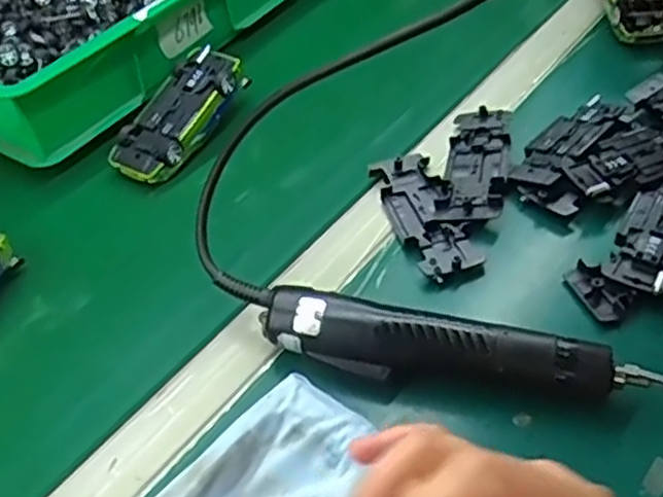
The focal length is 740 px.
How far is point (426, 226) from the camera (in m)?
0.527
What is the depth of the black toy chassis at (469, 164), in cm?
56.2
